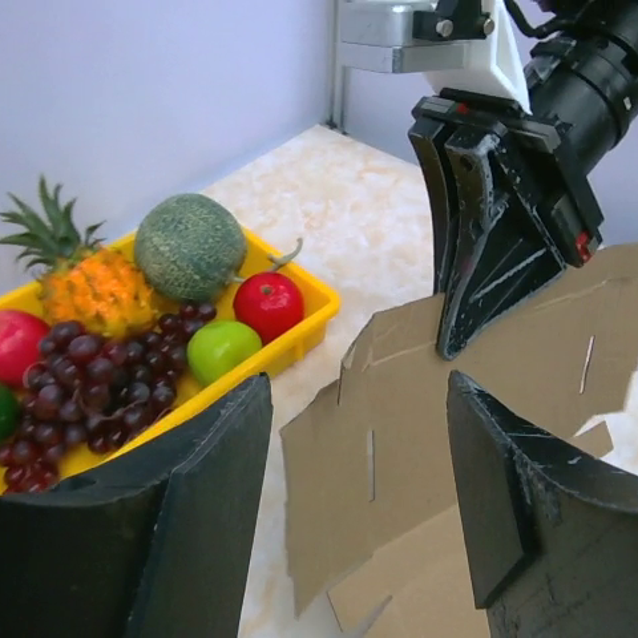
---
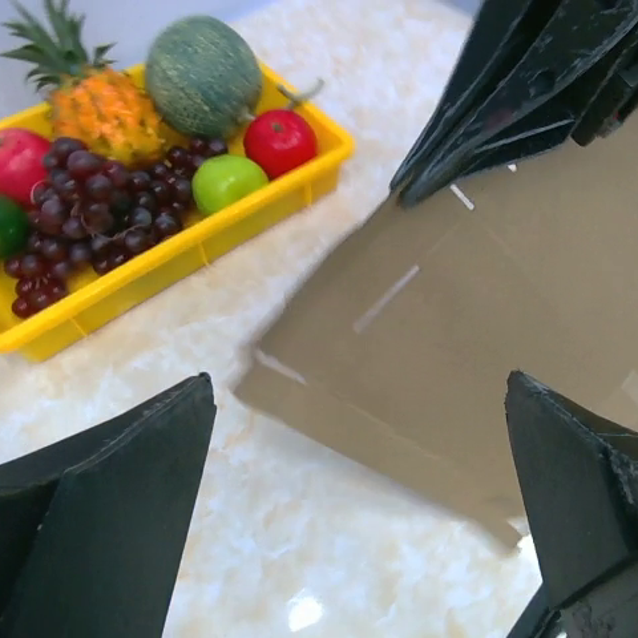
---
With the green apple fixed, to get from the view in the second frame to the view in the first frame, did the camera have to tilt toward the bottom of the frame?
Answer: no
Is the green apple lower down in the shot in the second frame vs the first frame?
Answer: no
